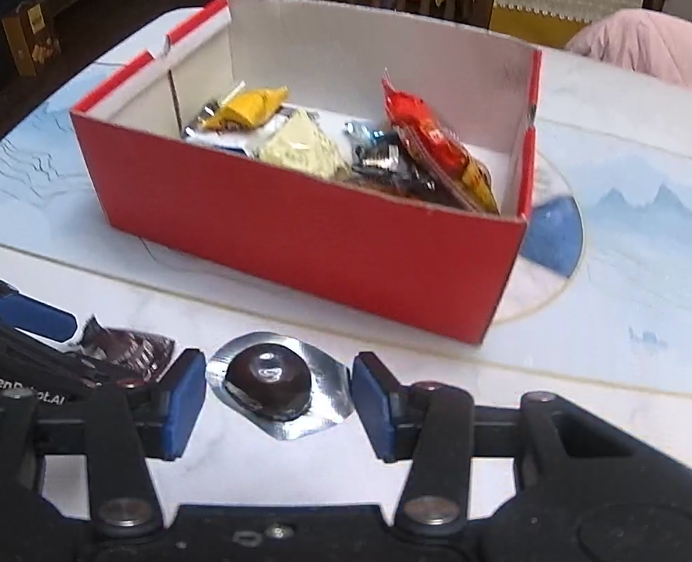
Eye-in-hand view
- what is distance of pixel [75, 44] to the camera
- Depth: 2.082 m.
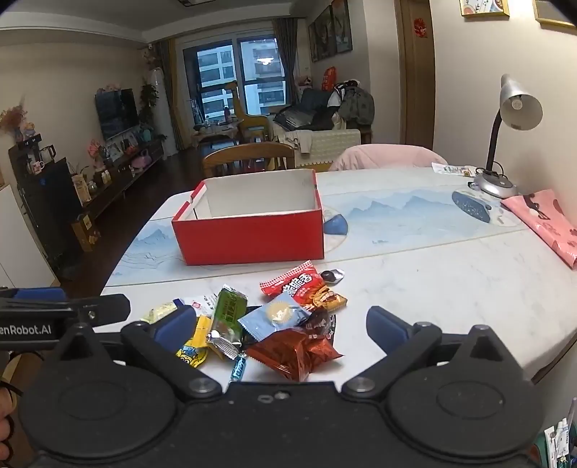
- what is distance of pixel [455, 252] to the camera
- Depth: 0.473 m.
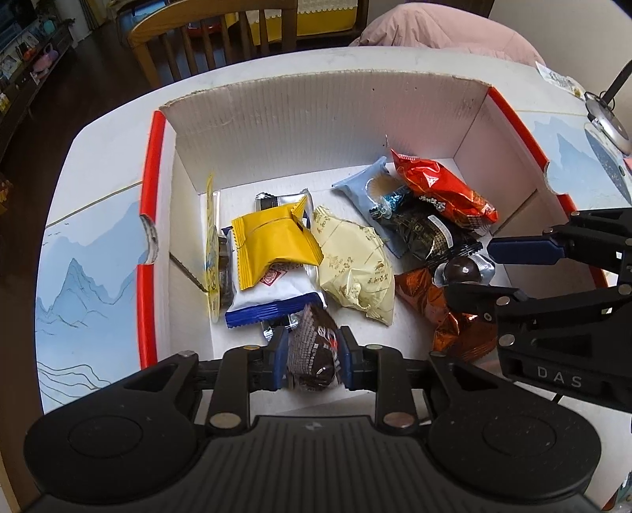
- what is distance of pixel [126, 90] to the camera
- Depth: 1.476 m.
